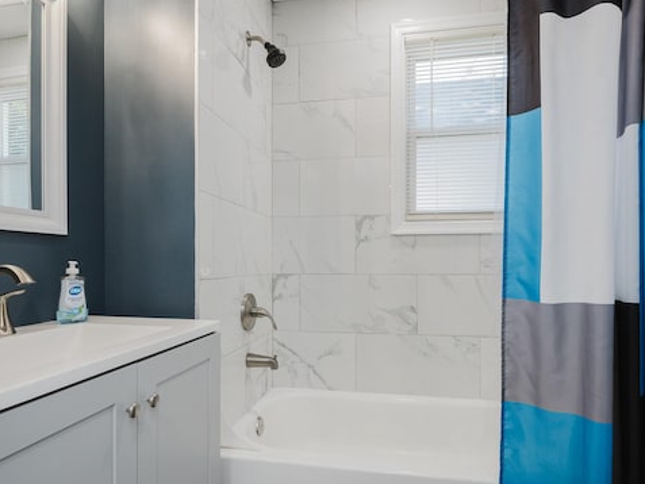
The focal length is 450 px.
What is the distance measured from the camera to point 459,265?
223 centimetres

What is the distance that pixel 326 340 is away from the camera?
236 centimetres

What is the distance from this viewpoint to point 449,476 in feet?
4.33

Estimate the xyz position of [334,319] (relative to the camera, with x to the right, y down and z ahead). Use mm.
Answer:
(64, 414, 2357)

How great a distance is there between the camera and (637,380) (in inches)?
48.2

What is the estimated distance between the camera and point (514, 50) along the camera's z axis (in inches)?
53.9

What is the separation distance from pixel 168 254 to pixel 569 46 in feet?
4.58

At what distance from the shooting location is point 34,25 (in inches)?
53.6

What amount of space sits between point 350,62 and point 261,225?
970 millimetres

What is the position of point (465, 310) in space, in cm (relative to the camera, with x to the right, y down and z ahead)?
(71, 34, 222)

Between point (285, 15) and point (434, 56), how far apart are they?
0.83 m

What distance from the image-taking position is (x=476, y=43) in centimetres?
229

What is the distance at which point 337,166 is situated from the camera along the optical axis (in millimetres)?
2371

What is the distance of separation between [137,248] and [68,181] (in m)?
0.30

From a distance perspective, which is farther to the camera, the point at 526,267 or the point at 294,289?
the point at 294,289

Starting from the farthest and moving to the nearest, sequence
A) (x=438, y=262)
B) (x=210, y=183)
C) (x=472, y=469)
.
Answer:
(x=438, y=262) > (x=210, y=183) > (x=472, y=469)

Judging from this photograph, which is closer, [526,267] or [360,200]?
[526,267]

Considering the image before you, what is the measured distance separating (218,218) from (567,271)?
119 cm

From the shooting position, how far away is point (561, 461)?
1.25 meters

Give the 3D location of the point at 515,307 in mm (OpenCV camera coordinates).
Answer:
(572, 195, 1319)

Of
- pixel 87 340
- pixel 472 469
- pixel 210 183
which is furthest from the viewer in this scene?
pixel 210 183

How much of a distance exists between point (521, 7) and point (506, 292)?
0.86 meters
